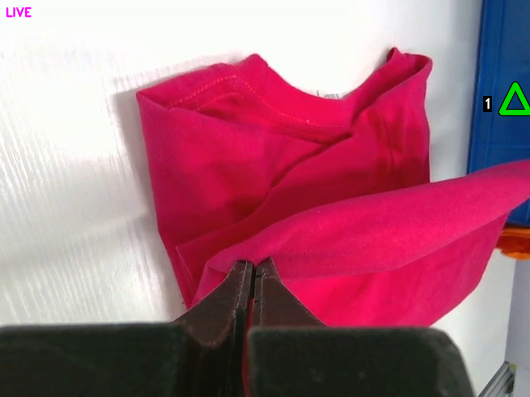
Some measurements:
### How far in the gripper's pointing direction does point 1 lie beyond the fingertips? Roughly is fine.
Roughly 243 millimeters.

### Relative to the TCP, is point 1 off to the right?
Yes.

